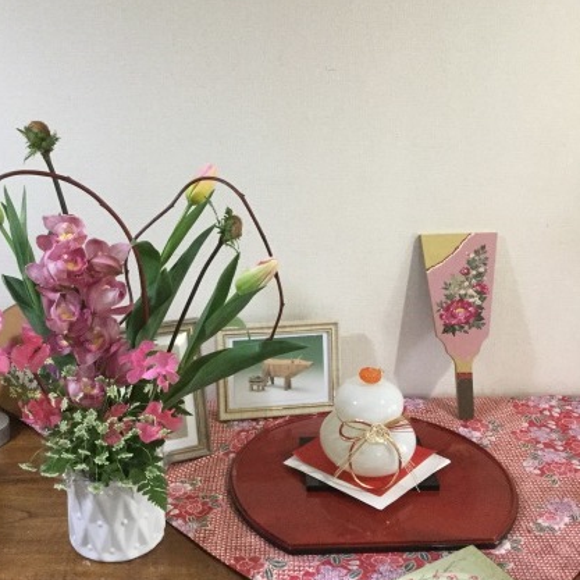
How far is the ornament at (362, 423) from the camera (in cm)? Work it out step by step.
Edge pixels: (367, 367), (367, 478)
True size: about 13.8 cm
Size in pixels = 478 - 367 = 111 px
Focal length: about 790 px
Distance = focal length * true size / size in pixels = 790 * 13.8 / 111 = 98.2 cm
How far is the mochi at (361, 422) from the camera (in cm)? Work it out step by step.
Edge pixels: (367, 367), (367, 478)
True size: about 13.8 cm
Size in pixels = 478 - 367 = 111 px
Distance = focal length * true size / size in pixels = 790 * 13.8 / 111 = 98.2 cm
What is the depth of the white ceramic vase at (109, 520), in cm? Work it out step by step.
Edge pixels: (67, 520), (166, 520)
True size: about 11.3 cm
Size in pixels = 166 - 67 = 99 px
Distance = focal length * true size / size in pixels = 790 * 11.3 / 99 = 90.2 cm
